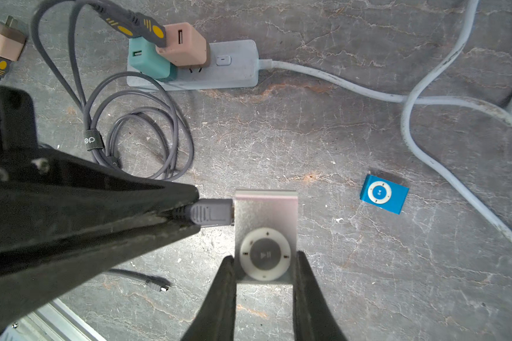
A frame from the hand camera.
Prompt: To get to the teal charger cube @ (146, 61) in this view, which way must the grey power strip slide, left or right?
Response: Left

Prompt: is the tan charger cube @ (183, 45) left of my fingertips?
Response: Yes

